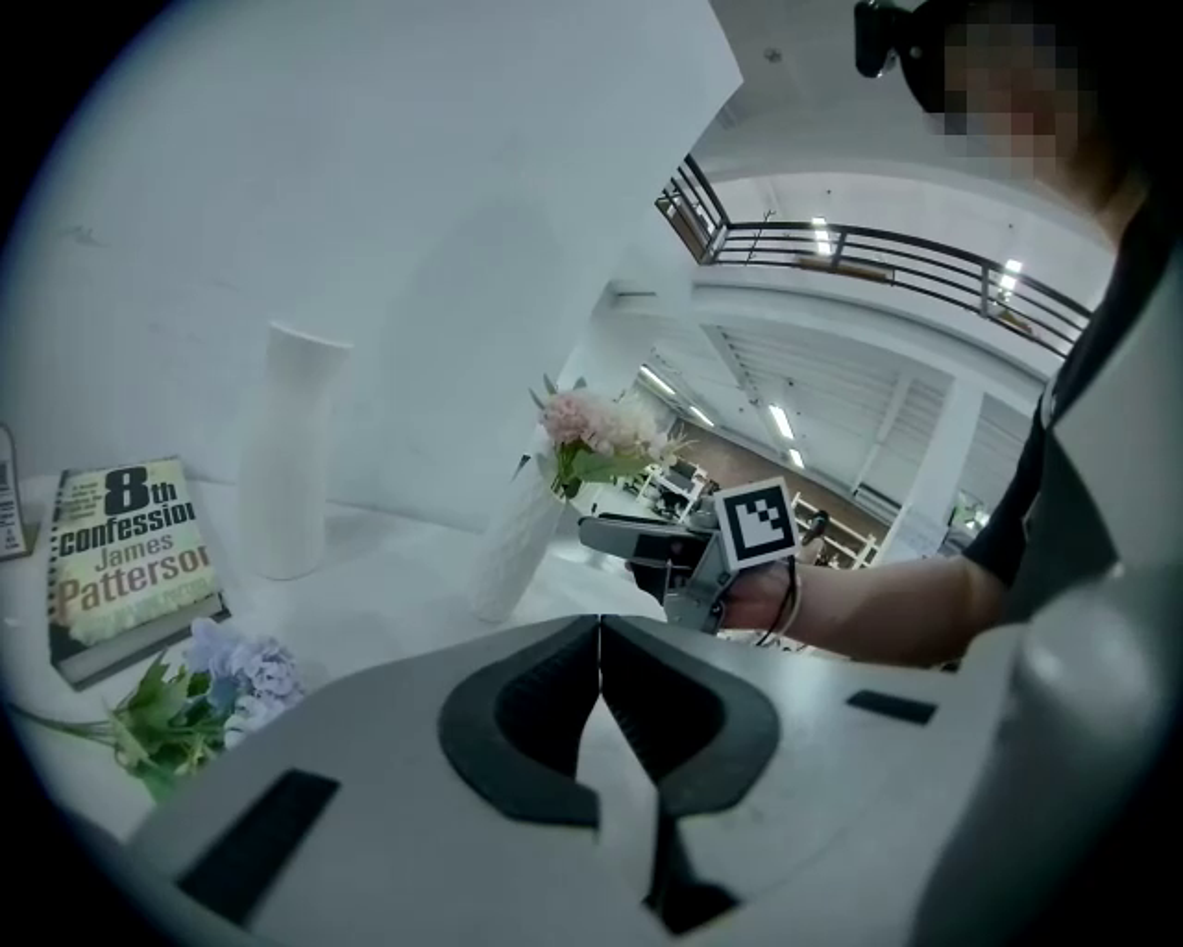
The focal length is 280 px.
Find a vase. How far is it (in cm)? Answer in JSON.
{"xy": [511, 550], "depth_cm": 28.4}
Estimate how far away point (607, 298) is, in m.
3.29
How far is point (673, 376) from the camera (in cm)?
431.1
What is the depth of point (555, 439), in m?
0.23
